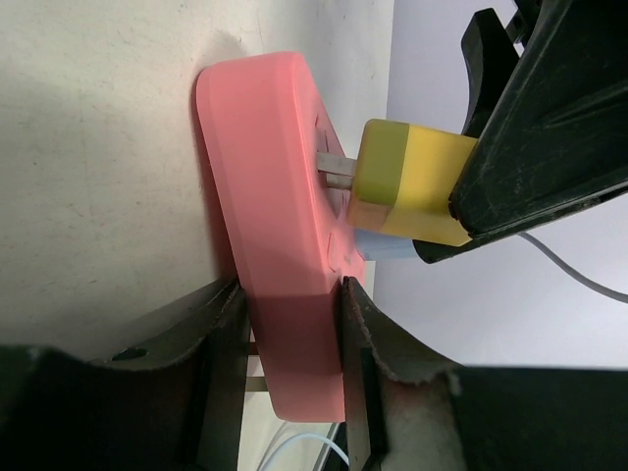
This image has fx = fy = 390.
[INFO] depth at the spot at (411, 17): 55.6cm.
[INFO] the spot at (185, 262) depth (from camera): 11.7cm.
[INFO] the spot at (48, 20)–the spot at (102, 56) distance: 1.2cm.
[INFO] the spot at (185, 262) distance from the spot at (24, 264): 5.0cm.
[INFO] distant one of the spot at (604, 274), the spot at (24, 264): The spot at (604, 274).
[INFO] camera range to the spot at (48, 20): 6.9cm.
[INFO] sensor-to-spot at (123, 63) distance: 8.6cm.
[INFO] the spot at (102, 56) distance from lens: 8.1cm.
